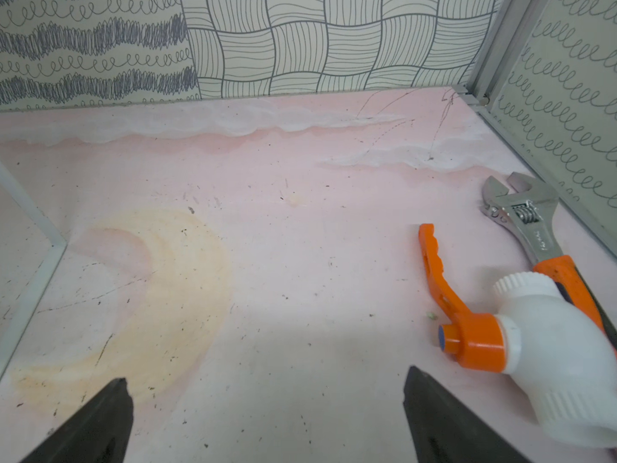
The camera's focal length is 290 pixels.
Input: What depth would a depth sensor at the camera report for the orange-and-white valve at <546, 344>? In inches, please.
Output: 6.1
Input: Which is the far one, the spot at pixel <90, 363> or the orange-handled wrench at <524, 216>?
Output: orange-handled wrench at <524, 216>
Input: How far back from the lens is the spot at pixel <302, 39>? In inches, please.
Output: 14.3
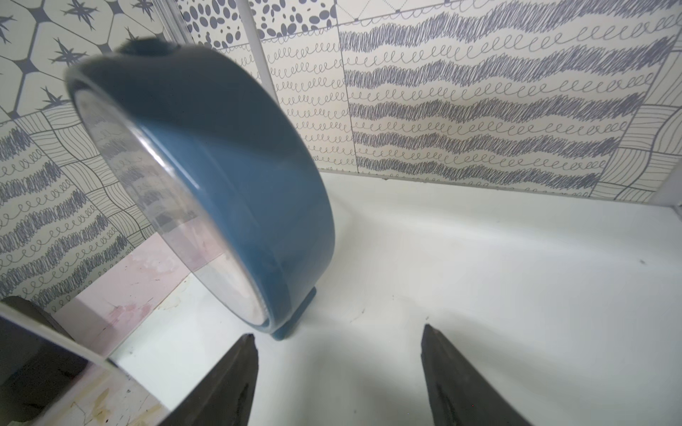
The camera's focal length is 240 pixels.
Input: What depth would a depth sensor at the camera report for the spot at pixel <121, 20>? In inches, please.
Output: 18.3
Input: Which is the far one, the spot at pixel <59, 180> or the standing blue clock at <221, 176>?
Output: spot at pixel <59, 180>
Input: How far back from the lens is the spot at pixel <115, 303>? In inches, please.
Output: 15.4
